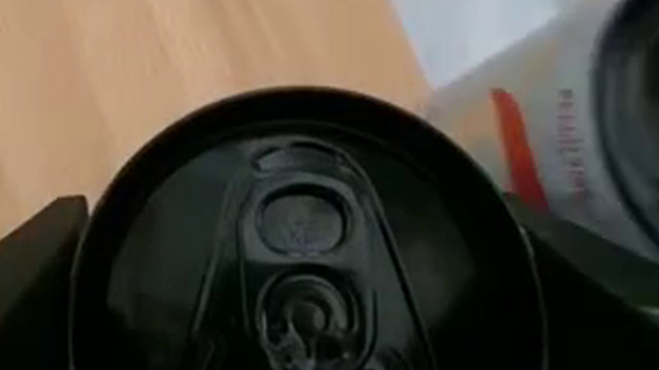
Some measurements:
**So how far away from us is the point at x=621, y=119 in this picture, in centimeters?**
11.6 cm or so.

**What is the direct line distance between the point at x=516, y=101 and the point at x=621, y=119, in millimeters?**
Around 25 mm, point to point.

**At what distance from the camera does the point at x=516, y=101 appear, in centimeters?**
13.8 cm from the camera.

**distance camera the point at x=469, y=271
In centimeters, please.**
Its depth is about 9.2 cm.

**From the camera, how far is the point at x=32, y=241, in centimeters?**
It's 8.4 cm away.

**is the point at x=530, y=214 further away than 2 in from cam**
Yes.

